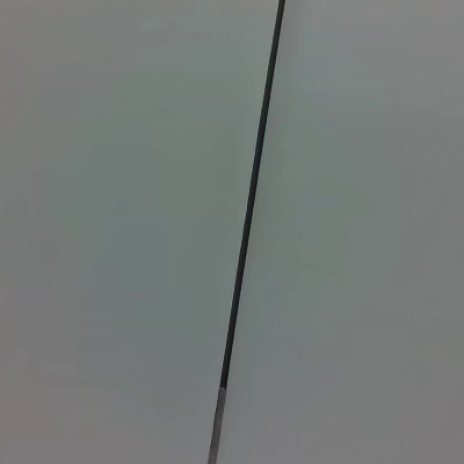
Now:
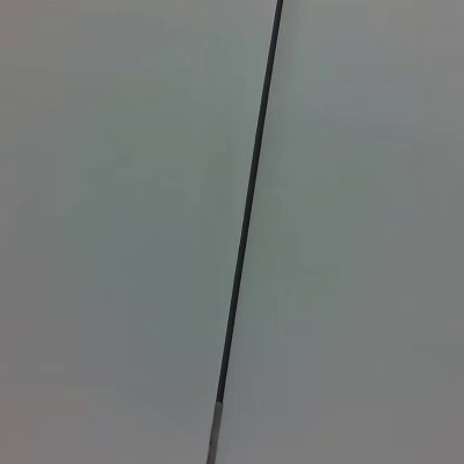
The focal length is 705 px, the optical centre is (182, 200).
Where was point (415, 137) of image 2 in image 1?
[419, 121]
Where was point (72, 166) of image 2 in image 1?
[76, 151]
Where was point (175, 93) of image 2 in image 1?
[179, 78]
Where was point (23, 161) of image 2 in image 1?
[28, 147]
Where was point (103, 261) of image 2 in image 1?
[108, 246]
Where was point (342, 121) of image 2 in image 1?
[346, 105]
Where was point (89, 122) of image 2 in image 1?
[93, 107]
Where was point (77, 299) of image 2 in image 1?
[82, 284]
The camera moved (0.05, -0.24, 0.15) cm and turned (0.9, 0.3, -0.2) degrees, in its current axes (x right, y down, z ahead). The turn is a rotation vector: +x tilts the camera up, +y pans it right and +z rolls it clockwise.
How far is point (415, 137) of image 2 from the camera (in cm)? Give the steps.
In image 1: (419, 121)
Lens distortion: small
Corrected for the turn = (419, 121) rotated by (-0.9, -0.3, 0.2) degrees = (415, 133)
Disparity in y = 133 - 137 = -4 px, too small to triangulate
Depth by eye: about 40.6 cm
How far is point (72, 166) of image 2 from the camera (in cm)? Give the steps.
In image 1: (76, 151)
Lens distortion: small
Corrected for the turn = (76, 151) rotated by (-0.9, -0.3, 0.2) degrees = (72, 162)
Disparity in y = 162 - 166 = -4 px, too small to triangulate
Depth by eye: about 38.4 cm
